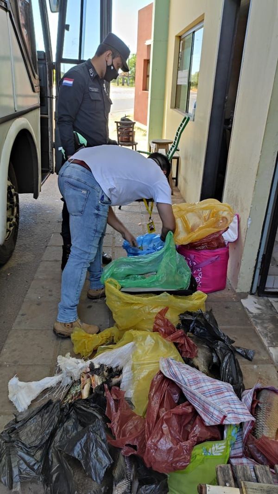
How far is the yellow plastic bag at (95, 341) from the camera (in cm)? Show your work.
Endpoints: (71, 340), (121, 335)
Actual size ≈ 33.6 cm
Apparent size = sqrt((121 - 71)^2 + (340 - 335)^2) = 50 px
Focal length ≈ 380 px
Distance = focal length * actual size / apparent size = 380 * 33.6 / 50 = 255.4 cm
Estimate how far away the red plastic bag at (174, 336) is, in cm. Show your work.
Endpoints: (156, 313), (192, 359)
Actual size ≈ 33.1 cm
Apparent size = sqrt((192 - 156)^2 + (359 - 313)^2) = 58 px
Distance = focal length * actual size / apparent size = 380 * 33.1 / 58 = 216.9 cm
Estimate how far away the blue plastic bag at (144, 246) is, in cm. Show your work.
Endpoints: (124, 250), (161, 240)
Actual size ≈ 31.7 cm
Apparent size = sqrt((161 - 124)^2 + (250 - 240)^2) = 38 px
Distance = focal length * actual size / apparent size = 380 * 31.7 / 38 = 317.0 cm
